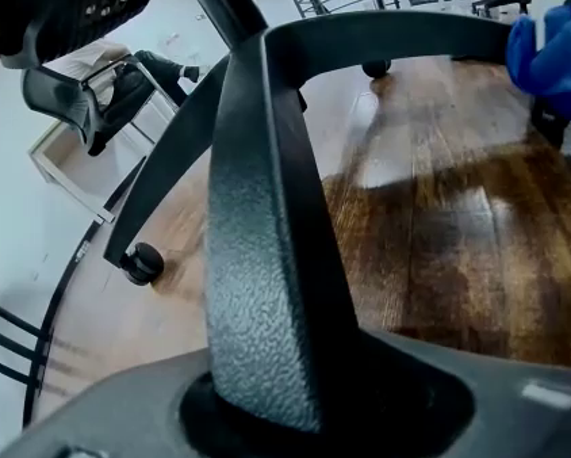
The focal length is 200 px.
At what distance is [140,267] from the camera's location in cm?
29.7

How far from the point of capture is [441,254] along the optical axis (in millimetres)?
121

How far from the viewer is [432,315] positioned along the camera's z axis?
0.10 m

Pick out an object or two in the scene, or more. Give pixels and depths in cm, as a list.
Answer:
- textured chair leg [265,232]: 8.2 cm

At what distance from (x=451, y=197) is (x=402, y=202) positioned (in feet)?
0.14

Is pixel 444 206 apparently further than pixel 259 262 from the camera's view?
Yes

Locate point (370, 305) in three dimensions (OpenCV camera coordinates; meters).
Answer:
(0.060, 0.056, 0.133)

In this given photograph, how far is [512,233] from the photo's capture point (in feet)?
0.31

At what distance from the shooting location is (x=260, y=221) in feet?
0.28

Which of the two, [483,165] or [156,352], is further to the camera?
[156,352]

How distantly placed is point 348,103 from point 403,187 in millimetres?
262

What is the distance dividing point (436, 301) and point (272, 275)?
0.11 meters

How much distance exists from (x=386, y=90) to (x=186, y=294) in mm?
471

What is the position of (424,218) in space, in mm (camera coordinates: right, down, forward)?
(113, -9, 143)

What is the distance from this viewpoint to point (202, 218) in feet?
1.18

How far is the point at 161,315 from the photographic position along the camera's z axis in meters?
0.27

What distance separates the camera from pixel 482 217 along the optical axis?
114mm
